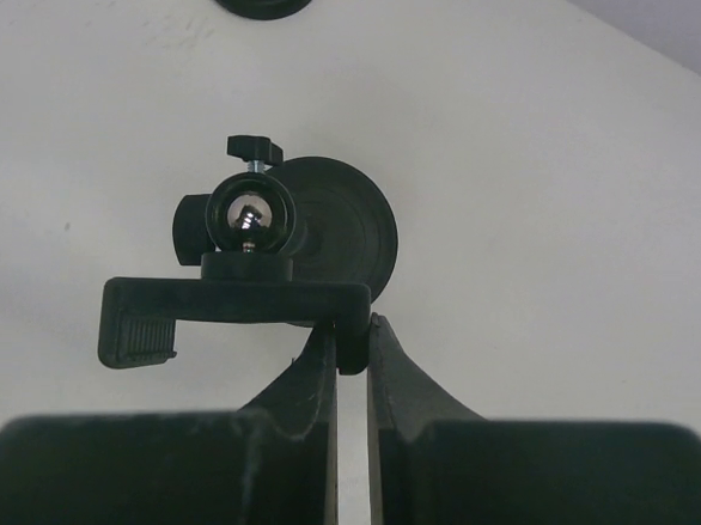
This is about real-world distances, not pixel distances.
Q: What is the distance between the point at column 316, row 329 and the point at column 300, row 123, measured point to point?
A: 305 mm.
Q: Next, the distance between the point at column 674, row 207 and the point at column 29, row 46.
A: 575 mm.
Q: How far is the point at column 337, row 113 located from the point at column 509, row 197?
A: 164 mm.
Q: How far away does the point at column 674, row 207 sit from the point where this was shot?
A: 404 mm.
Q: How far back from the lens is the point at column 337, row 113?
A: 405 mm.
Q: How far is the point at column 107, row 379 from where the picture was taken?
A: 342 mm.
Q: Say which is nearer to the lens: the point at column 29, row 46 or the point at column 316, row 329.
A: The point at column 316, row 329.
Q: Report the depth value at the point at column 300, row 123.
A: 400 mm.
